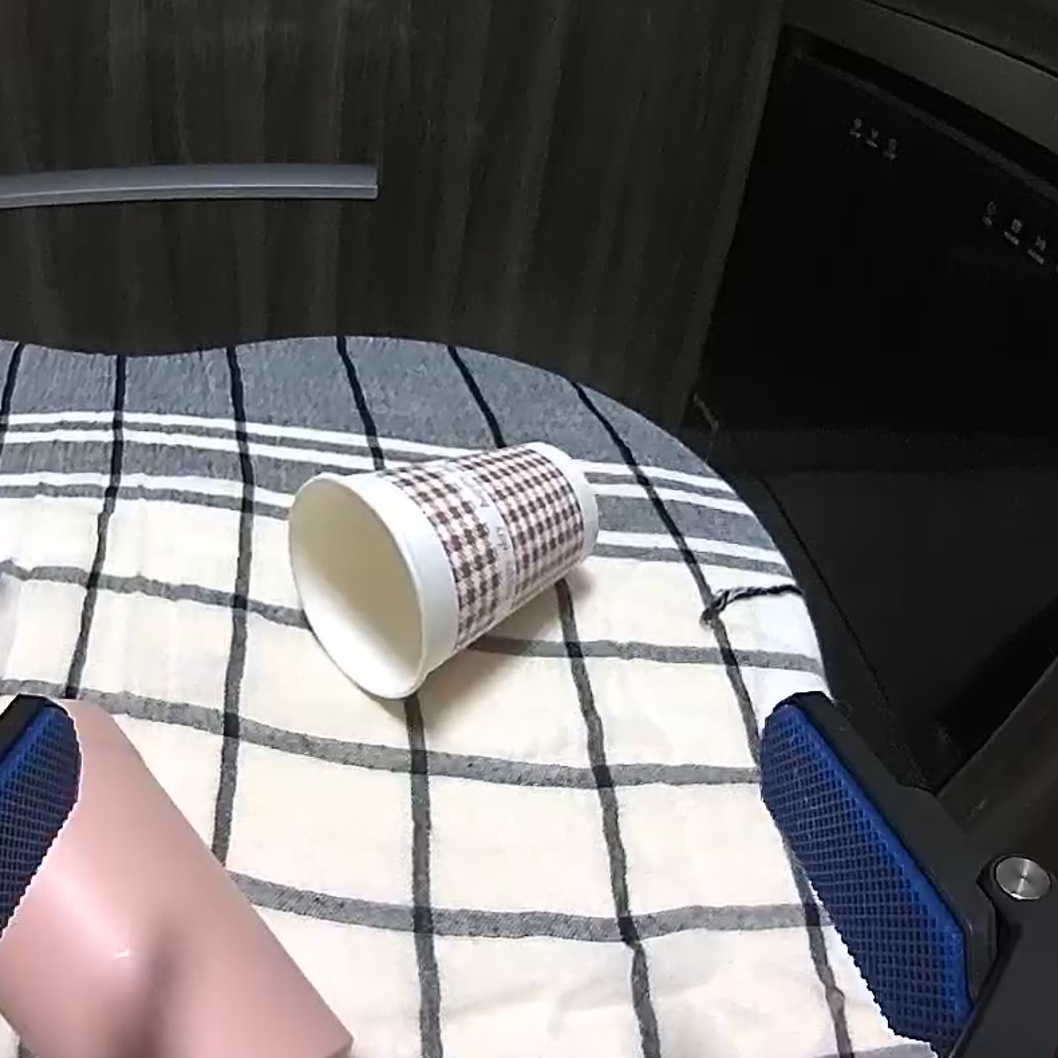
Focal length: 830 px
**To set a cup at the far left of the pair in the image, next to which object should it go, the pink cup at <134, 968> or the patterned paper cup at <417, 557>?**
the pink cup

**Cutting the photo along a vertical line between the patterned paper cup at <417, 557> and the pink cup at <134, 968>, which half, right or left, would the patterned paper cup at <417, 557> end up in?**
right

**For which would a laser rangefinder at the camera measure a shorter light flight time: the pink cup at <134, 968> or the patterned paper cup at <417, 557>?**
the pink cup

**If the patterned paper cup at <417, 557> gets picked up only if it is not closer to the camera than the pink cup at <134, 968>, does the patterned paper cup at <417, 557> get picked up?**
yes

